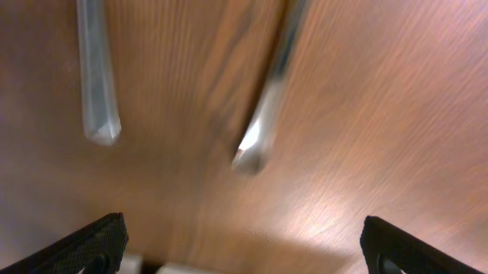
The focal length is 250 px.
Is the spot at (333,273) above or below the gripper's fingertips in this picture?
below

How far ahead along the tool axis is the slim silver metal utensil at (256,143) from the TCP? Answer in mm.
68

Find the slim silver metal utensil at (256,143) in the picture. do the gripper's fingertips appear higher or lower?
lower

